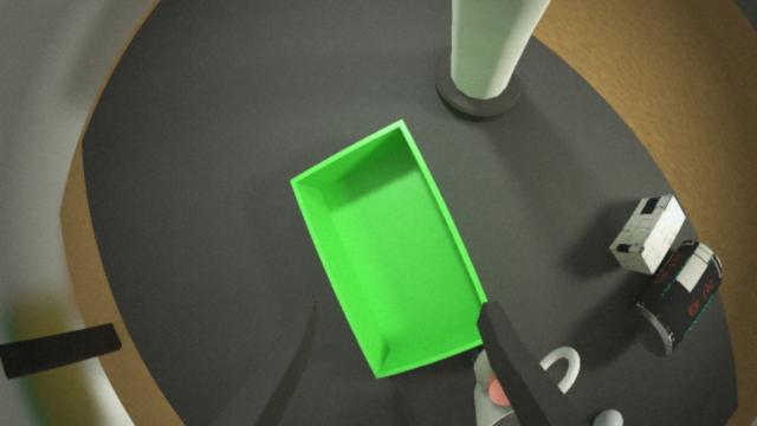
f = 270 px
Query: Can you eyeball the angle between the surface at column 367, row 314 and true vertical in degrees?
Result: about 1°
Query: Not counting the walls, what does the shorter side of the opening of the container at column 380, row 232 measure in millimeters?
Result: about 101 mm
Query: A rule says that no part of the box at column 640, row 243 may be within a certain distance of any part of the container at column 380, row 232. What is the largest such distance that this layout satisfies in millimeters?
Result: about 145 mm
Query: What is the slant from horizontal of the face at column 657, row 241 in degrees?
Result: about 0°
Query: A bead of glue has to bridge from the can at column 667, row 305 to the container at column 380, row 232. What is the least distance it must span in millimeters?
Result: about 154 mm
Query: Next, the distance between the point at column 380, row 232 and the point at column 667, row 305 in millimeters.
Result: about 298 mm
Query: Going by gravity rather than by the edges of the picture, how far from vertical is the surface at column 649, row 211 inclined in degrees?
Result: about 0°
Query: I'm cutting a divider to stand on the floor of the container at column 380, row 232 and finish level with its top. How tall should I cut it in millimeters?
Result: about 50 mm
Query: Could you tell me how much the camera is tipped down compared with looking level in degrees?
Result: about 76°
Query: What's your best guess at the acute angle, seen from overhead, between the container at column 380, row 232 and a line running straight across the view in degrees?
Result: about 65°
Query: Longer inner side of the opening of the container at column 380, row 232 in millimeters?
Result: about 180 mm
